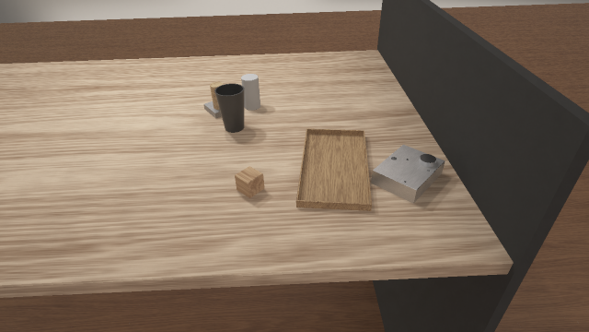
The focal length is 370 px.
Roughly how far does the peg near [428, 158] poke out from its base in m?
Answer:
0.010
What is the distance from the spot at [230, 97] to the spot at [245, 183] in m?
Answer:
0.244
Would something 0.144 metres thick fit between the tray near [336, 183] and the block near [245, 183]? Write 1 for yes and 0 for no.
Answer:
0
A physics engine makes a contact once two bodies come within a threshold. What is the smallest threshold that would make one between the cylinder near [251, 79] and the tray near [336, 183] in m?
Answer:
0.184
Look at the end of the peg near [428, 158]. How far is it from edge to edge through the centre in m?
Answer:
0.031
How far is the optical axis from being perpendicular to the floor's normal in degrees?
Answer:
36
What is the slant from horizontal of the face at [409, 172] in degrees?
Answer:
0
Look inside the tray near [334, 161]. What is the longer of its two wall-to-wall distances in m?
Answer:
0.251
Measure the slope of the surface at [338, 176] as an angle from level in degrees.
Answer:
0
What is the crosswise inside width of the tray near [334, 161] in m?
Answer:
0.131
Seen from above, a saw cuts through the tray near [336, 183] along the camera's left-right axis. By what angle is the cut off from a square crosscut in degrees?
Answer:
7
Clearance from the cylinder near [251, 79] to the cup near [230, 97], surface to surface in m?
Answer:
0.061
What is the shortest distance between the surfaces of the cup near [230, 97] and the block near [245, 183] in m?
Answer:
0.193
